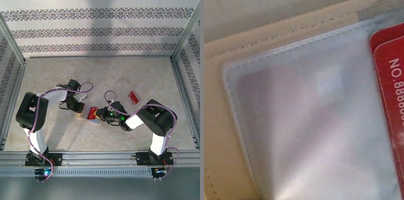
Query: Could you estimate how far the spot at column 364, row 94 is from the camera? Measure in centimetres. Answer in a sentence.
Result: The scene depth at the spot at column 364, row 94 is 9.6 centimeters.
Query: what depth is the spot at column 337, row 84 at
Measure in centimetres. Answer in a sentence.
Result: The range from the camera to the spot at column 337, row 84 is 9.1 centimeters.
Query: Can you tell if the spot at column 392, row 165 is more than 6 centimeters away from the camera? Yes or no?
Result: Yes
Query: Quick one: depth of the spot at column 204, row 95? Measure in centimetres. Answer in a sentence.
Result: The spot at column 204, row 95 appears at a camera distance of 7.5 centimeters.
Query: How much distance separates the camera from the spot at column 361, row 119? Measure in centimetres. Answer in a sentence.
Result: From the lens, the spot at column 361, row 119 is about 9.8 centimeters away.
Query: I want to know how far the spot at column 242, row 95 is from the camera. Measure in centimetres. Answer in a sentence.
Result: Measured from the camera, the spot at column 242, row 95 is 7.9 centimeters away.
